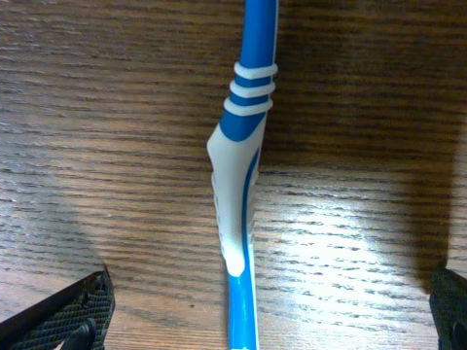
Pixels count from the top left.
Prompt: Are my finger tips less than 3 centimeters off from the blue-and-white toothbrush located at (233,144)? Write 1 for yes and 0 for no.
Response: 0

